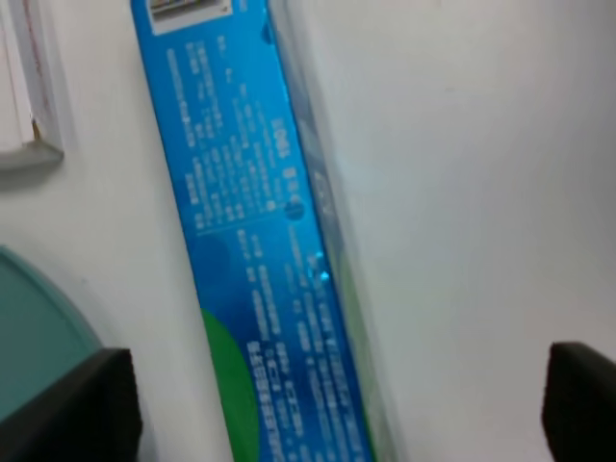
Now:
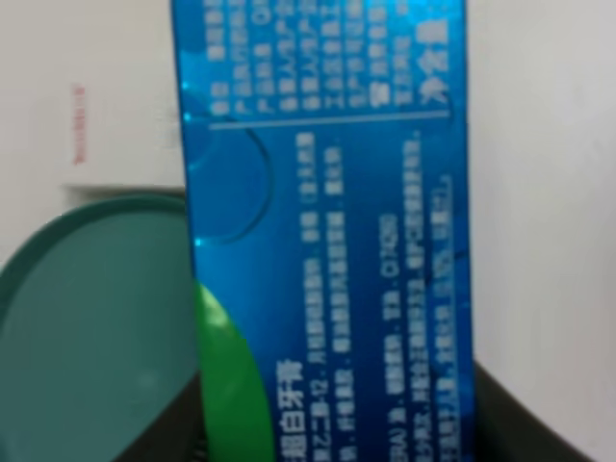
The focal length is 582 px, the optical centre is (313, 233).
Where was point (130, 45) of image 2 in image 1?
out of view
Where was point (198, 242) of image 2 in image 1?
moved
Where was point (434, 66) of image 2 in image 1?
moved
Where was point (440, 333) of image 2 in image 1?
moved
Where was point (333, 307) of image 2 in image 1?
moved
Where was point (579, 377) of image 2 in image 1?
[495, 321]
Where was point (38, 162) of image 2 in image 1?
out of view
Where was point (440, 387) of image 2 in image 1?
moved
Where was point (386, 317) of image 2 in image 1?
moved
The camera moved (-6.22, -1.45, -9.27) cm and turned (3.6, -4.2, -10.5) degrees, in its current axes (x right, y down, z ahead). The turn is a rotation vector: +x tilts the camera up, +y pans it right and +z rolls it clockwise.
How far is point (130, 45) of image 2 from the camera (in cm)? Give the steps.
In image 1: out of view, so can't triangulate
Estimated depth ≈ 35.7 cm
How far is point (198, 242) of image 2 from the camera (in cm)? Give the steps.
In image 1: it moved, so can't triangulate
Estimated depth ≈ 8.4 cm
